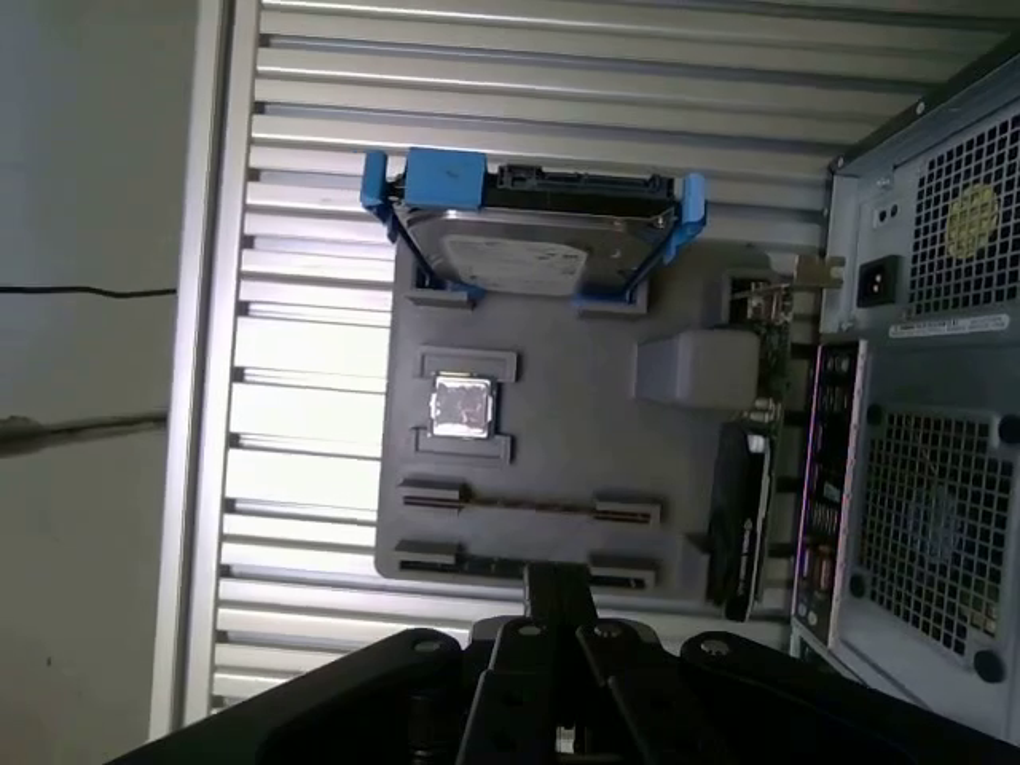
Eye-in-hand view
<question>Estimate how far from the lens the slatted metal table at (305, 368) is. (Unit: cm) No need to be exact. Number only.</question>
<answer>37</answer>
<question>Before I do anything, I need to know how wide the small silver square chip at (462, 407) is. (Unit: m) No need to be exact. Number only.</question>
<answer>0.04</answer>
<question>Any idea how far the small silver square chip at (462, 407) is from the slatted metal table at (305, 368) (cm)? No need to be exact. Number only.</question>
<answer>10</answer>
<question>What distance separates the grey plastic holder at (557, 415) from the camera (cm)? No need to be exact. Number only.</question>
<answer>36</answer>
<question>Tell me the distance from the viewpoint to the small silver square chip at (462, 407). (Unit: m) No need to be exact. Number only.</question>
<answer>0.35</answer>
